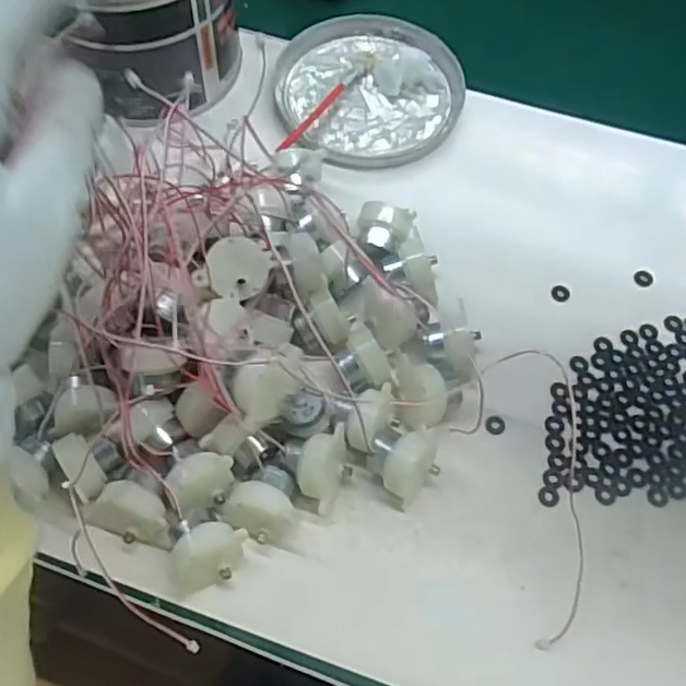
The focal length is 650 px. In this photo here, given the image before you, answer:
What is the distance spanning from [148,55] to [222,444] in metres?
0.255

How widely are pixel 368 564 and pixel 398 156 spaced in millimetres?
263

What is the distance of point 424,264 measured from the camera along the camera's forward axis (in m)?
0.371

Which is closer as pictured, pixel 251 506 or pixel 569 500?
pixel 251 506

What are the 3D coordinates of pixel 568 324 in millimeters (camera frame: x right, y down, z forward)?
(132, -10, 390)

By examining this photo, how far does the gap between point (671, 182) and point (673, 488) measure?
0.666ft

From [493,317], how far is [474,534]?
0.127 metres

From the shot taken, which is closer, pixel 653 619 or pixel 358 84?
pixel 653 619

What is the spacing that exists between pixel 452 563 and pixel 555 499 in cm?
6.4

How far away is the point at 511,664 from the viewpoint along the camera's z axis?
0.995 ft

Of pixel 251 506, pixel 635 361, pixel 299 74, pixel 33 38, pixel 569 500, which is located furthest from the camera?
pixel 299 74

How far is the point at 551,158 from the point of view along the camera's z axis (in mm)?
437

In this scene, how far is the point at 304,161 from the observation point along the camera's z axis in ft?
1.324

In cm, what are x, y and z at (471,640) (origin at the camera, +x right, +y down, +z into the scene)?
(6.0, 14.0, 30.7)

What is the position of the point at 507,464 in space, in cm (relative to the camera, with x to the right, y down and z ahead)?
(8.7, 6.5, 34.9)

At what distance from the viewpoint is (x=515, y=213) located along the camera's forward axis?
0.415m

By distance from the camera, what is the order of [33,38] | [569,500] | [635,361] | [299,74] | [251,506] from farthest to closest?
[299,74] > [635,361] > [569,500] > [251,506] > [33,38]

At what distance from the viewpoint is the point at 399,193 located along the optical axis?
42.1 cm

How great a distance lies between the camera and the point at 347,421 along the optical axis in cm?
33.3

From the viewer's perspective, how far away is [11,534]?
0.220 meters

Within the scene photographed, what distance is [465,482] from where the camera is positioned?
1.127 feet

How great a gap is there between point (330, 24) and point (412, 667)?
42.2cm

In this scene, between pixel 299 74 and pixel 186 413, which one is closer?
pixel 186 413
